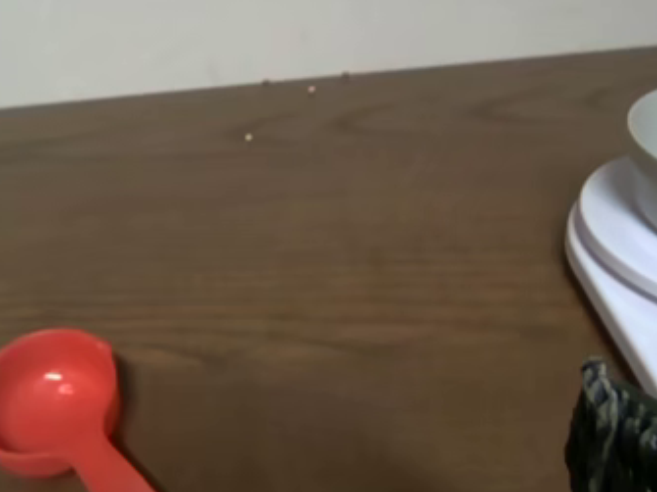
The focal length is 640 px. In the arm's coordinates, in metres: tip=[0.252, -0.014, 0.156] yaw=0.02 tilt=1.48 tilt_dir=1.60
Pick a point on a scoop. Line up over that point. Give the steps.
Scoop: at (59, 412)
Where the gripper would land: below the image
Error right in the image ≈ -0.112 m
Error up in the image ≈ 0.131 m
Image right, in the arm's axes = (cos(yaw), sin(yaw)) = (cos(0.02), sin(0.02)) = (1.000, 0.020)
Image up, in the arm's axes = (-sin(yaw), cos(yaw)) = (-0.020, 1.000)
Move = error right × image right + error up × image up = -0.112 × (1.000, 0.020) + 0.131 × (-0.020, 1.000) = (-0.115, 0.129) m
Target = tip + move = (0.252, -0.014) + (-0.115, 0.129) = (0.137, 0.115) m
Distance to move = √((-0.115)² + 0.129²) = 0.173 m
Lined up already (within 0.02 m)? 0.173 ≥ 0.02, so no
